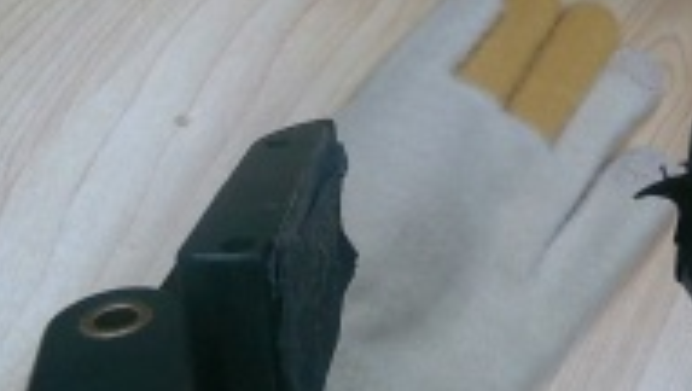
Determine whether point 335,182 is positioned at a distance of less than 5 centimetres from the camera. No
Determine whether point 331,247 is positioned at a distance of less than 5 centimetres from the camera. No
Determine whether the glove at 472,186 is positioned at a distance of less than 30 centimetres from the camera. Yes
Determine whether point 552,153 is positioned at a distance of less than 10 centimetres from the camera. No
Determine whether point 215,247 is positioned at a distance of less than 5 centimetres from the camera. No
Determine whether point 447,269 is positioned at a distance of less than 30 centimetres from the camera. Yes
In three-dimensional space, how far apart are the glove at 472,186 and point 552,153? Roughly 2.8 centimetres
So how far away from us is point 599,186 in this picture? Roughly 23.5 centimetres
